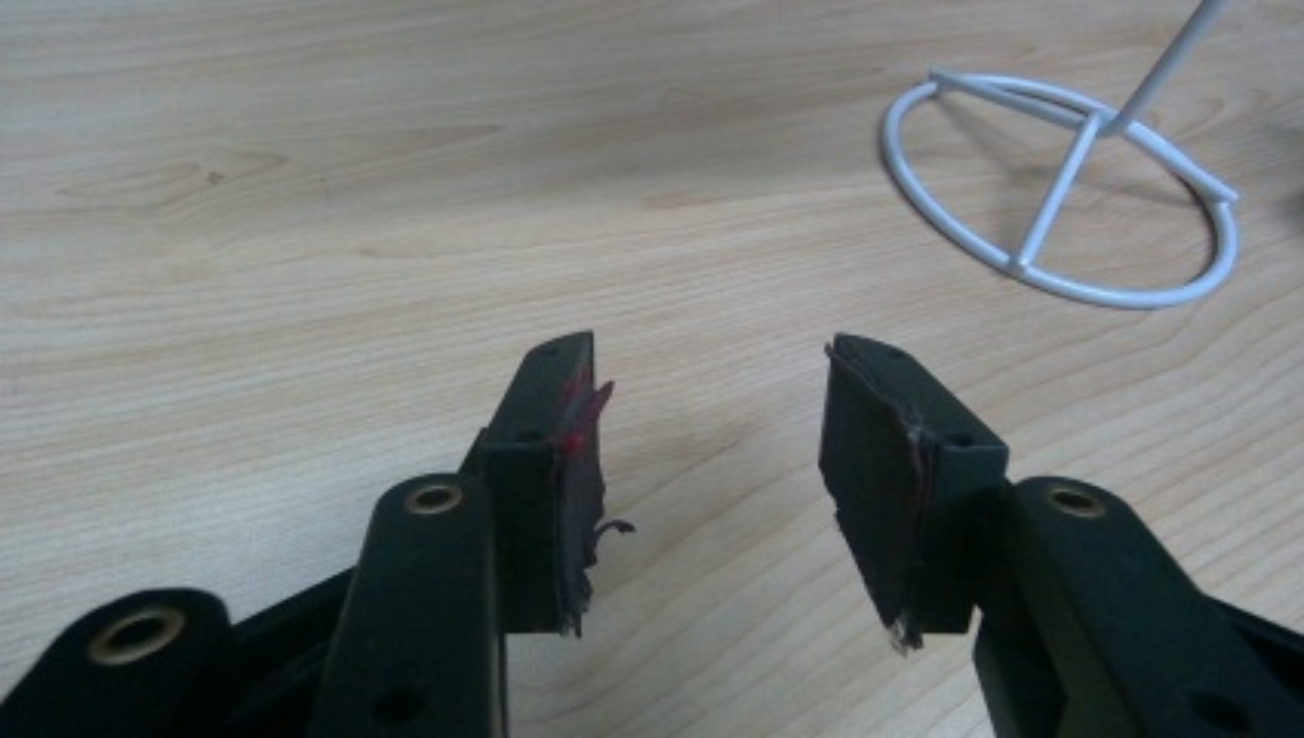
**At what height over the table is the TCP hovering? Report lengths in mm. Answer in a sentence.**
The tool tip's height over the table is 54 millimeters.

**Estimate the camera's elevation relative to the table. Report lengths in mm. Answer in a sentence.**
The camera is 146 millimeters above the table.

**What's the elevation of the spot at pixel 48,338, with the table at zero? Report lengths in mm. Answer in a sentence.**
Measured up from the table, the spot at pixel 48,338 is at 0 millimeters.

